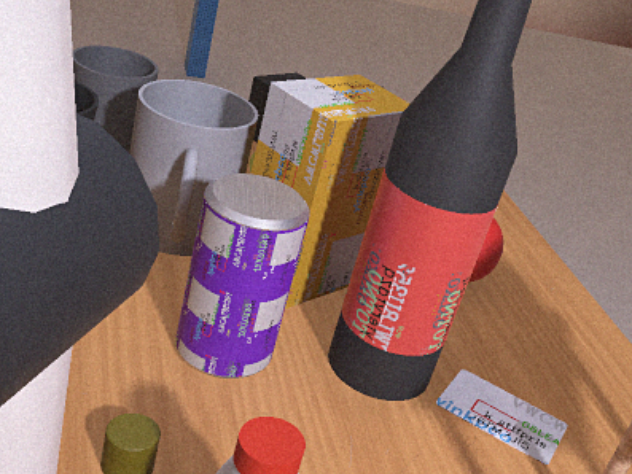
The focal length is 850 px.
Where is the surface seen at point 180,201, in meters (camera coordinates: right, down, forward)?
(-0.096, -0.025, 0.615)

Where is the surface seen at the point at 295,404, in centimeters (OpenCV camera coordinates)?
(-1.3, 10.9, 55.8)

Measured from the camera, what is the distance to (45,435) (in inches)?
11.76

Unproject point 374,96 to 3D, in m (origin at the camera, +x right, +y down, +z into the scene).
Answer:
(0.044, -0.105, 0.636)

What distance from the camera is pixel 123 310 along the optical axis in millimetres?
602

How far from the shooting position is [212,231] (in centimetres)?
51.6

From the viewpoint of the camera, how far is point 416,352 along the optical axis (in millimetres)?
565

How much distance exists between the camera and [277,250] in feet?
1.696

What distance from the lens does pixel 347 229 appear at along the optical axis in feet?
2.139

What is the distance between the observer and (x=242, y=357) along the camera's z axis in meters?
0.553

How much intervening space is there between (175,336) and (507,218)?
1.407 feet

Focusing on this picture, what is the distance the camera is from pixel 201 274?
53.3 centimetres

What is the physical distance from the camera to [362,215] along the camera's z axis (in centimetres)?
65.6
